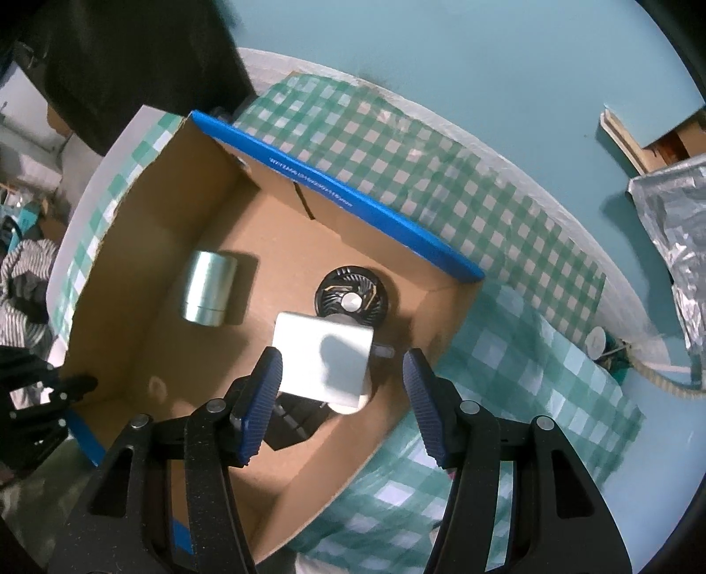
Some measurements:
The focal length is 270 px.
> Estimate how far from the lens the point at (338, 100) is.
Roughly 62.1 cm.
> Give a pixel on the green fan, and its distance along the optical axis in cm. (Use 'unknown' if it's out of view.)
unknown
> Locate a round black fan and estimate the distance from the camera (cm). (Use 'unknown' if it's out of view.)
(351, 298), 21.1 cm
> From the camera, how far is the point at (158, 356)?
Roughly 24.1 cm.
